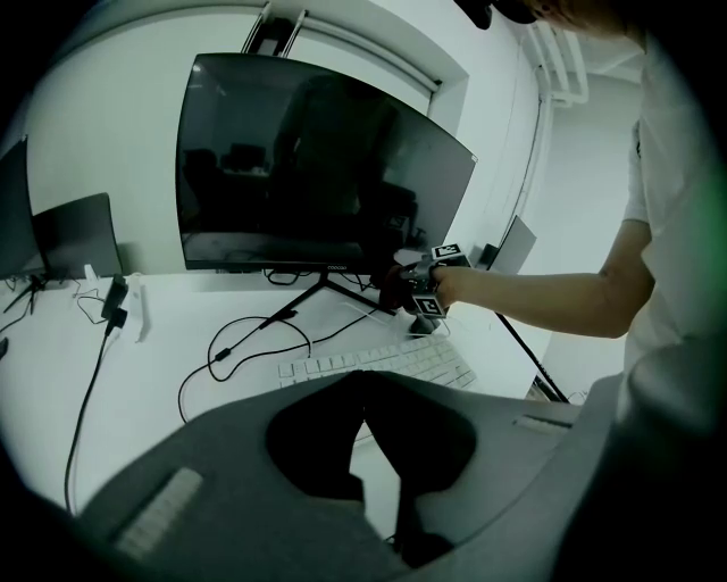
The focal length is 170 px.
Operator: Do you think the spot at pixel <216, 246> or the spot at pixel <207, 316> is closer to the camera? Tell me briefly.
Robot: The spot at pixel <216, 246>.
Operator: Given the spot at pixel <460, 198> and the spot at pixel <322, 370>, return the one closer to the camera. Answer in a sentence.
Robot: The spot at pixel <322, 370> is nearer the lens.
Operator: Tell me how far into the scene the spot at pixel <257, 141> sits, measured from the camera. Tell me briefly.
Robot: 18.3 cm or so.
